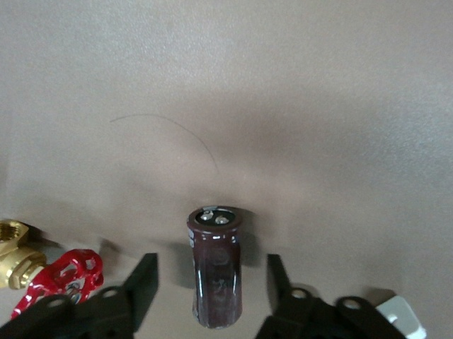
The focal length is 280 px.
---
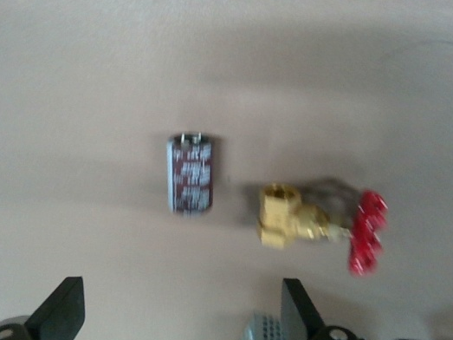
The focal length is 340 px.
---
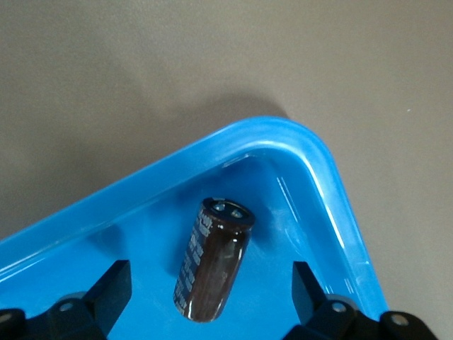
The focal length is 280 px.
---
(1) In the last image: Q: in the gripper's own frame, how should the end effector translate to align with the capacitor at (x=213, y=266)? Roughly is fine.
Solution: 3 millimetres right and 19 millimetres up should do it.
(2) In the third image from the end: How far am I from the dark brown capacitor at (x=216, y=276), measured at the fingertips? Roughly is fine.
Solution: Around 27 millimetres, I'd say.
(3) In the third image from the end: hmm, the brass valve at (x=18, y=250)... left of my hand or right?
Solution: Going by the photo, left.
